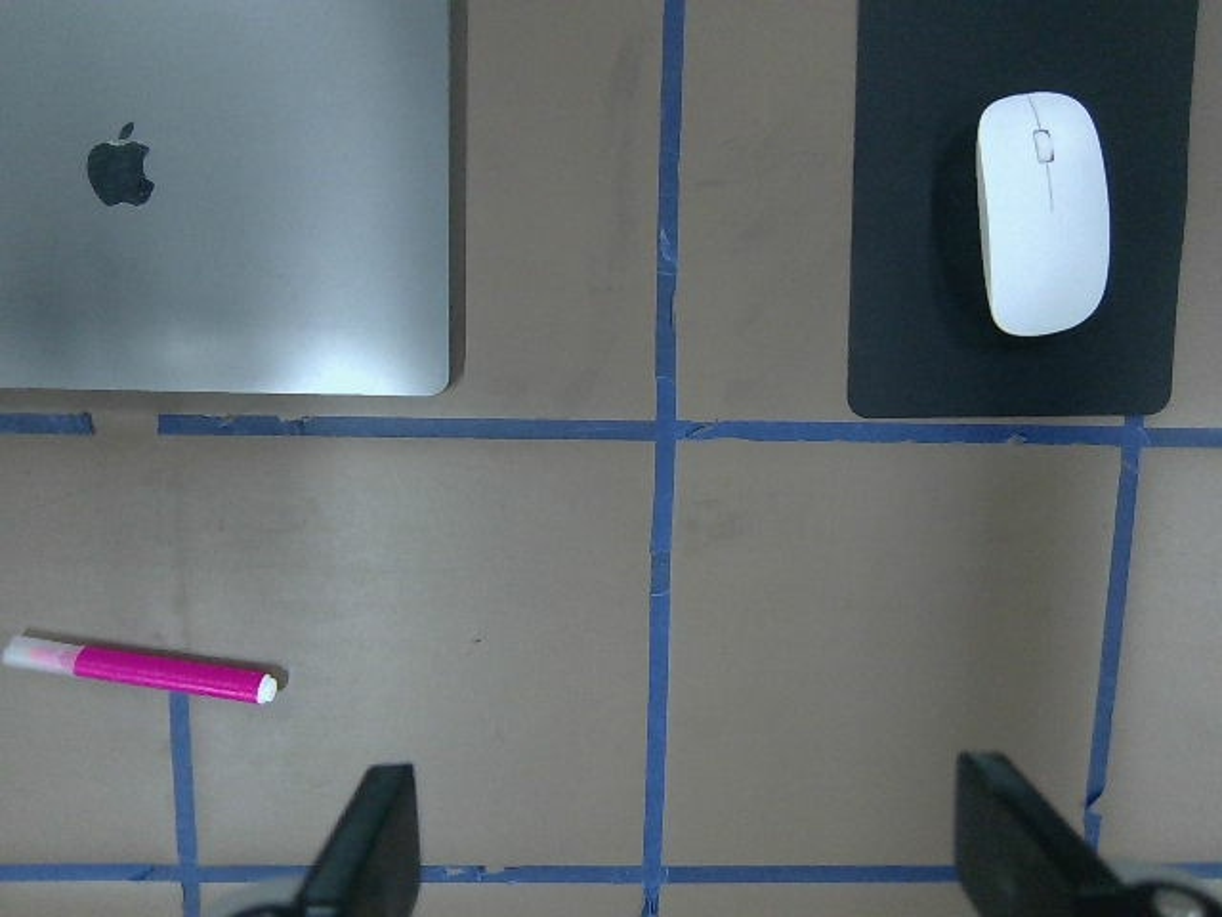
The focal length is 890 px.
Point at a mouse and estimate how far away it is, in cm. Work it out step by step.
Location: (1041, 176)
Edge pixels: (1037, 92), (1051, 332)
Size in the image = sqrt((1051 - 1037)^2 + (332 - 92)^2) = 240 px
True size: about 11.2 cm
Distance from the camera = focal length * true size / size in the image = 890 * 11.2 / 240 = 41.5 cm
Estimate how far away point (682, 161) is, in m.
0.42
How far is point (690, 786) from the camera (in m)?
0.47
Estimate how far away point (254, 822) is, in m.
0.47
